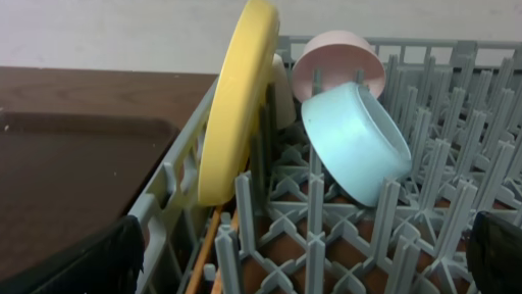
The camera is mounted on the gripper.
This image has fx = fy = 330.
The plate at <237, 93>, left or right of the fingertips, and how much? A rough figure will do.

4 cm left

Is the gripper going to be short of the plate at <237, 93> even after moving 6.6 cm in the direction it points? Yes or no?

yes

